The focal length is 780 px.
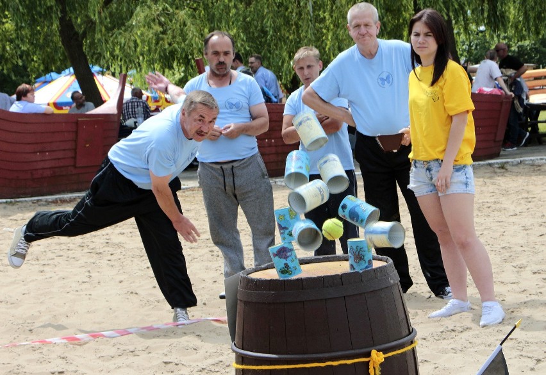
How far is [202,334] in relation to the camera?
499 cm

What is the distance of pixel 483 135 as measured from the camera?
13.6 metres

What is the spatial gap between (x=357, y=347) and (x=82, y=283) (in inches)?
167

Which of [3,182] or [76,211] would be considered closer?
[76,211]

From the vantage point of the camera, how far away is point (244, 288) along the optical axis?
10.1 feet

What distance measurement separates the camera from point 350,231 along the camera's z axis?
5.46 meters

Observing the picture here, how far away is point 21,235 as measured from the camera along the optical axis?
576cm

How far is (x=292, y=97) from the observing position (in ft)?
18.4

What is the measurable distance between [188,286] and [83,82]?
40.4ft

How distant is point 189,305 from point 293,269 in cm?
239

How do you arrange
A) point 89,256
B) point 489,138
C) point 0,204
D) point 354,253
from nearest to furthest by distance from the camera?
1. point 354,253
2. point 89,256
3. point 0,204
4. point 489,138

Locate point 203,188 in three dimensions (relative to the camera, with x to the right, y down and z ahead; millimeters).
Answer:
(-499, 5, 5602)

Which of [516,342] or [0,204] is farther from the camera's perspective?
[0,204]

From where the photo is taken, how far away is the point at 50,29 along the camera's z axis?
16.2 meters

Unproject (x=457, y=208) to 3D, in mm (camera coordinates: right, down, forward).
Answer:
(1062, 122, 4484)

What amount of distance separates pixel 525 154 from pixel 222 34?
9.89 meters

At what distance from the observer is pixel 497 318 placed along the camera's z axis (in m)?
4.64

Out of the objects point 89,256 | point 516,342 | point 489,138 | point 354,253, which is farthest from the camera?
point 489,138

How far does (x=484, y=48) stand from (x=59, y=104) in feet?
68.1

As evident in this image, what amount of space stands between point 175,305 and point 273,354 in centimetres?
249

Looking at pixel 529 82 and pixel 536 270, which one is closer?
pixel 536 270

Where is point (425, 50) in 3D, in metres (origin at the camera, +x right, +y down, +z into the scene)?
(0.87, -0.78, 4.45)

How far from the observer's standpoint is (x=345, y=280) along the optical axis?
2.89 m
